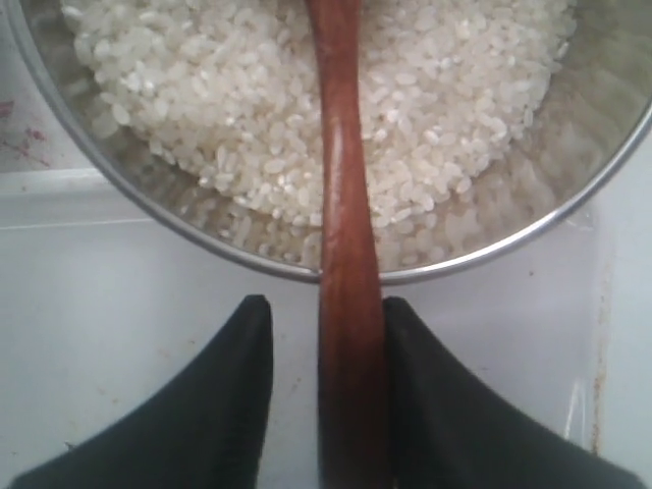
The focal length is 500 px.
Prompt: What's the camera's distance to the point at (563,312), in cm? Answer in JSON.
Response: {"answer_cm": 18.4}

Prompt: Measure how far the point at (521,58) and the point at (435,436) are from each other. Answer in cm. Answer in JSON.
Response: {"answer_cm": 9.5}

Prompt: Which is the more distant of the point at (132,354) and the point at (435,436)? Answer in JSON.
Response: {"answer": "point at (132,354)"}

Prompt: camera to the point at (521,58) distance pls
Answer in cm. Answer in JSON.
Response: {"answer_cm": 12.4}

